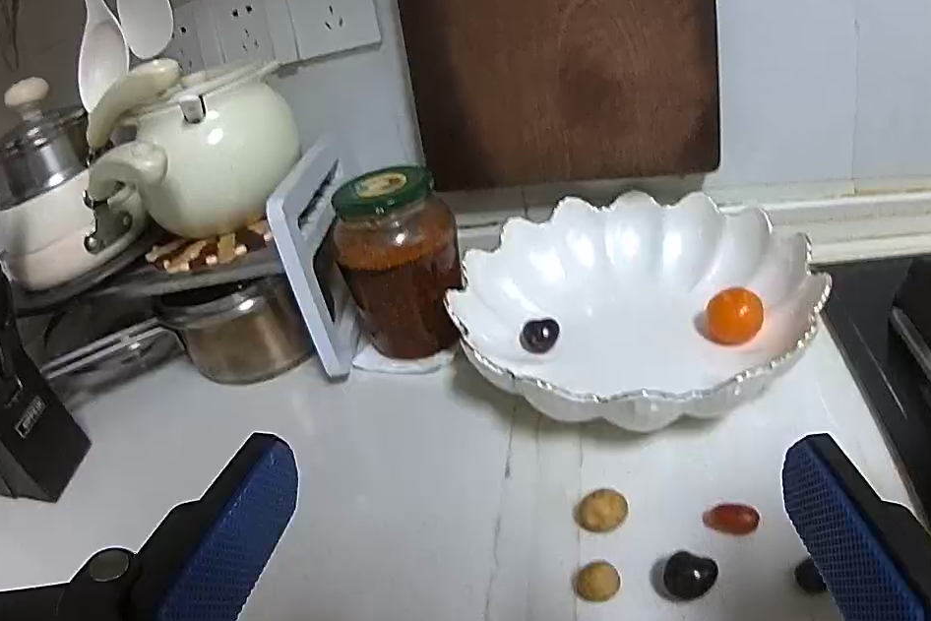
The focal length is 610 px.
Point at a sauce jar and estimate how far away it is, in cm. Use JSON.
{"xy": [395, 262], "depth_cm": 44.3}
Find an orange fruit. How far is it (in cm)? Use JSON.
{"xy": [735, 312], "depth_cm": 43.5}
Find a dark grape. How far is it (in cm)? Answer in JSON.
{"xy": [537, 333], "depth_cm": 46.7}
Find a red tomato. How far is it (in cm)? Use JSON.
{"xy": [730, 518], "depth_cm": 31.1}
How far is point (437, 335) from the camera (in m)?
0.489
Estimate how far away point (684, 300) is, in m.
0.511
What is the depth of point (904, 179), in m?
0.550
